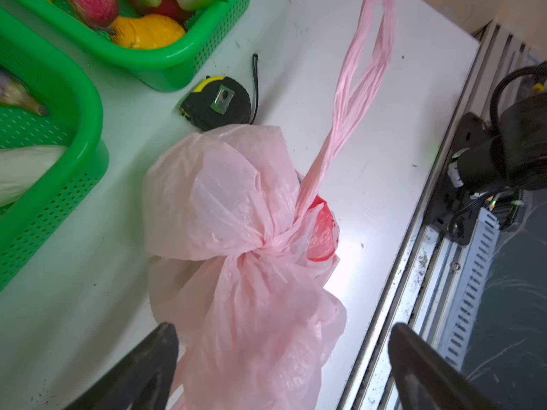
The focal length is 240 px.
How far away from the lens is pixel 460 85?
379 millimetres

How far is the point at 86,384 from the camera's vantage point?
0.801 feet

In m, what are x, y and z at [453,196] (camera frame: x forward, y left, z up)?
(0.327, -0.261, 0.012)

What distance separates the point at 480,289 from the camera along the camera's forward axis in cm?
31.3

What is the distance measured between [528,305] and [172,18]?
23.02 inches

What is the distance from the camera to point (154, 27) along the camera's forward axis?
0.25 metres

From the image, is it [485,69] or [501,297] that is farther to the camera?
[485,69]

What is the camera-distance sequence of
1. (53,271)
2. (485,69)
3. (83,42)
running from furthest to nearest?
(485,69) → (53,271) → (83,42)

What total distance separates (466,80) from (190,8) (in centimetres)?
44.7

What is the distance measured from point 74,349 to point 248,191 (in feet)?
0.84

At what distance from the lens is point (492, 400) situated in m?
0.29

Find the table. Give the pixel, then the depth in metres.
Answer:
(360, 255), 0.304 metres

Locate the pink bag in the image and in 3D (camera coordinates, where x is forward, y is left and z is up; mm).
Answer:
[233, 197], at (148, 25, 5)

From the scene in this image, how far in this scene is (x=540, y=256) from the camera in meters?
0.34

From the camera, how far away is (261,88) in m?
0.33

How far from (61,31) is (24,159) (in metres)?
0.11

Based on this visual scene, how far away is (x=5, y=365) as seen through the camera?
0.785 feet

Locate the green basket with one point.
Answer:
[92,139]

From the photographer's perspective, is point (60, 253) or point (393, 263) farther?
point (393, 263)

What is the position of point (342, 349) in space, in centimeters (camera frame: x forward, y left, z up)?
(28.1, -8.4, -16.3)
